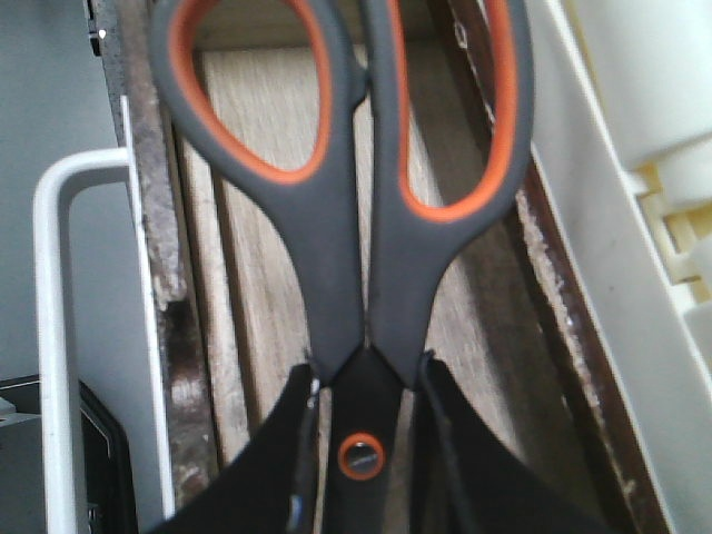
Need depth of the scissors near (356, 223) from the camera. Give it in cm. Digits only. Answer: 11.8
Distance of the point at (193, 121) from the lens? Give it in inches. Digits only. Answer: 4.4
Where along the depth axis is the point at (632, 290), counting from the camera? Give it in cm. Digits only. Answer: 12.7
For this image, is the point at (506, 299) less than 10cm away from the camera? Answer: No.
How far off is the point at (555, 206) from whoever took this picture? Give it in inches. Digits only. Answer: 5.8
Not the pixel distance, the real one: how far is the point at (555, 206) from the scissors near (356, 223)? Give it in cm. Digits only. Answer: 6.1
